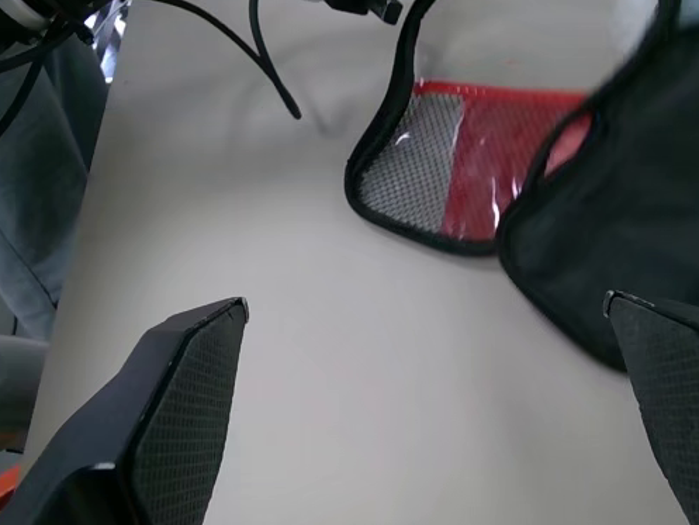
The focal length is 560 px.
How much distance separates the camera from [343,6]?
0.341 m

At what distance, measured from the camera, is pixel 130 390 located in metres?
0.069

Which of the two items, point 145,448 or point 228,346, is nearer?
point 145,448

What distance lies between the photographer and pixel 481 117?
1.132 feet

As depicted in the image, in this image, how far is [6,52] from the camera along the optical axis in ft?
1.057

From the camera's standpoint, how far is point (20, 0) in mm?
285

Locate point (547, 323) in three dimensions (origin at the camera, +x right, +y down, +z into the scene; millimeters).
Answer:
(99, 30, 274)

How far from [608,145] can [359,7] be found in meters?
0.170

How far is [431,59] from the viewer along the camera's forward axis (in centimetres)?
38.6

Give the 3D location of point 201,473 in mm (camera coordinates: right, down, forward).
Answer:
(-21, 30, 79)

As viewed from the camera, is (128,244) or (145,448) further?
(128,244)

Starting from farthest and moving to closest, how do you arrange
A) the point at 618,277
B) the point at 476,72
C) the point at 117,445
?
the point at 476,72 > the point at 618,277 > the point at 117,445

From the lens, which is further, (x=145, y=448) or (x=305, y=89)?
(x=305, y=89)

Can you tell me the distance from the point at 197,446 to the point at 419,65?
1.165 feet

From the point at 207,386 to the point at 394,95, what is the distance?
306 millimetres

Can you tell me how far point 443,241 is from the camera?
0.301m

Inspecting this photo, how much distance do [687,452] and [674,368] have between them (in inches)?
0.48

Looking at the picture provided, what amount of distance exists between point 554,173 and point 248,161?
19.0 centimetres

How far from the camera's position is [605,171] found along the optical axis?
0.295m

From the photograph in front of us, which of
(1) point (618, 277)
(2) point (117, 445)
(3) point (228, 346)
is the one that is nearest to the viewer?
(2) point (117, 445)

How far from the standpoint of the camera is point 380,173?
0.331 metres

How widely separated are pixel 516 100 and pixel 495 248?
0.115 meters

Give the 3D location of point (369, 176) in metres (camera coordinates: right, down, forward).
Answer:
(0.012, -0.051, 0.331)
